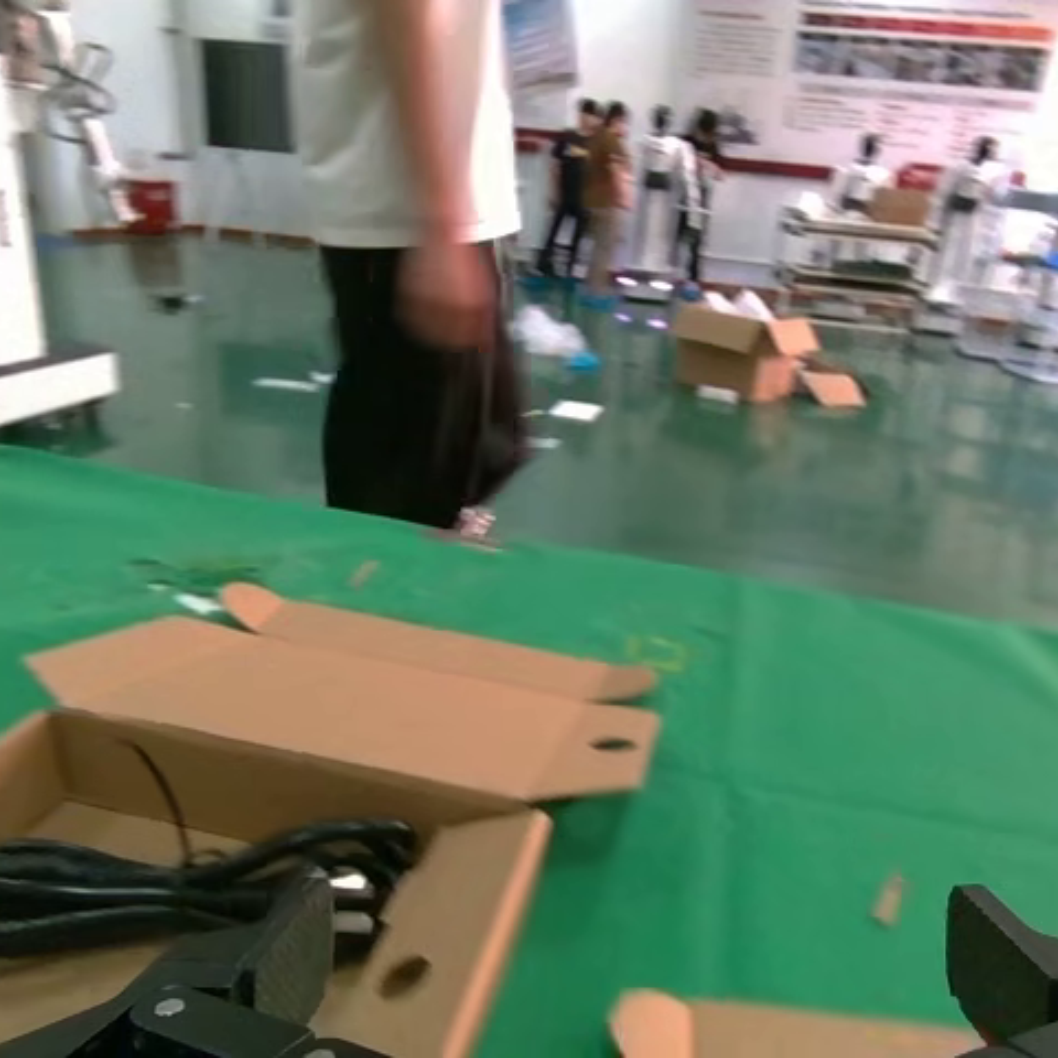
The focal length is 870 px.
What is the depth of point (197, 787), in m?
0.40
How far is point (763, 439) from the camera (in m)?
3.60
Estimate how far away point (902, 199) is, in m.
5.09
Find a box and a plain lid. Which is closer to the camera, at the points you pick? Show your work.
Box: at (739, 353), depth ~ 396.6 cm
Plain lid: at (483, 737), depth ~ 45.3 cm
Comparison: 45.3 < 396.6
Answer: plain lid
